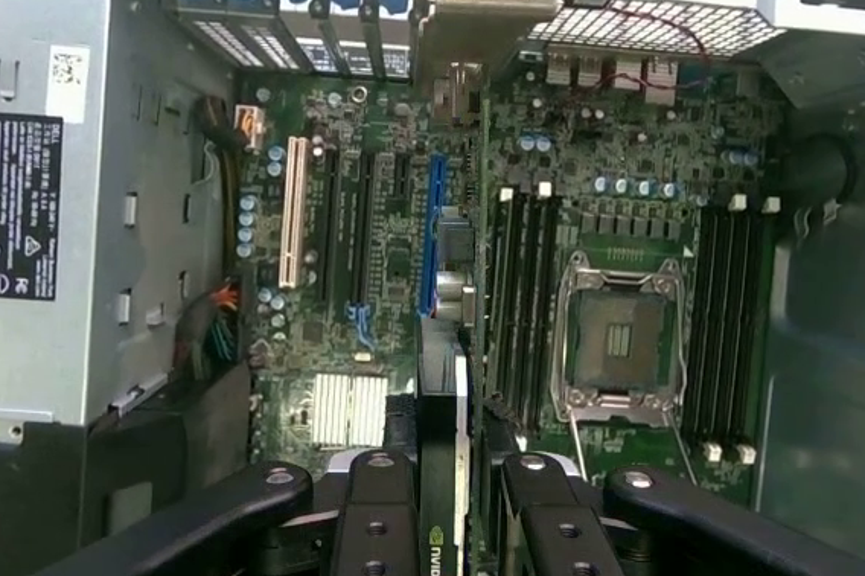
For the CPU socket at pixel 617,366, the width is 7.7 cm.
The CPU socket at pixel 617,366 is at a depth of 35.8 cm.
